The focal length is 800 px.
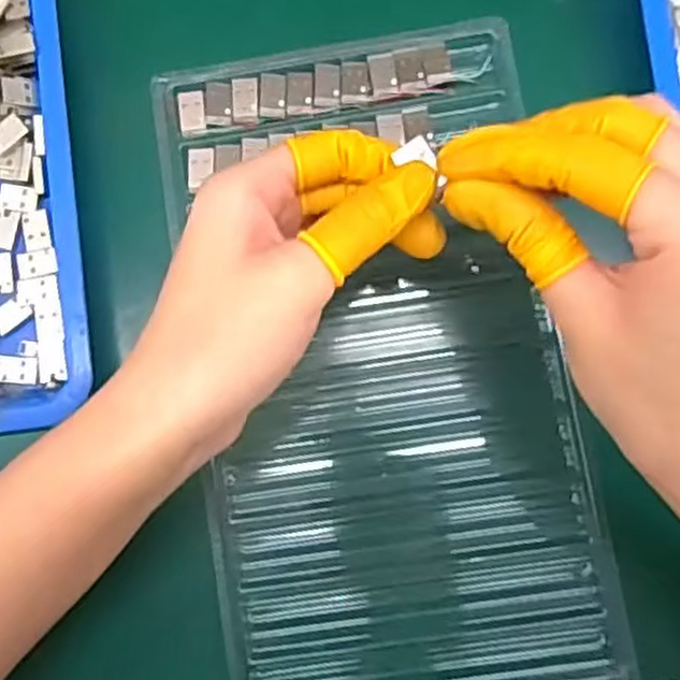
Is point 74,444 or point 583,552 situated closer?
point 74,444

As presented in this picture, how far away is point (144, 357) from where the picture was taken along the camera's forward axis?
237mm

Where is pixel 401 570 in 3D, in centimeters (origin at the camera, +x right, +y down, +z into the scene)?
(2.5, 9.9, 35.5)

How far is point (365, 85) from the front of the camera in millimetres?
352

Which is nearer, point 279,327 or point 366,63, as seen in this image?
point 279,327

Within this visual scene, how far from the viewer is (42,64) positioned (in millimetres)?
335

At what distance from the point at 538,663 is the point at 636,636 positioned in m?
0.042

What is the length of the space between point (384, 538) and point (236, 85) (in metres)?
0.212

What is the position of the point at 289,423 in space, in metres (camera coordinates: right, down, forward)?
(-0.023, 0.036, 0.351)

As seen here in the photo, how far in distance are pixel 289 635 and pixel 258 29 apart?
0.276 m

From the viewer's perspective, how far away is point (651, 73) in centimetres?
33.8

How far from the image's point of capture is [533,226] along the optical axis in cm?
24.1

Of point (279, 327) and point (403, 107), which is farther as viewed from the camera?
point (403, 107)

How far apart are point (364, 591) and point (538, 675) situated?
0.254 feet

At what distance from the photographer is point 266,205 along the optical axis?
250 mm

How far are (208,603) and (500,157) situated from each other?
22.9 cm

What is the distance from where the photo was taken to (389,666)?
0.351 m

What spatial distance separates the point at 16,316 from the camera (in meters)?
0.349

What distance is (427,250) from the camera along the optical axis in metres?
0.266

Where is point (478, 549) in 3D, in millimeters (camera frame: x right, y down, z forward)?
(58, 89, 354)

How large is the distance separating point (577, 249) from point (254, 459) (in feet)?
0.555
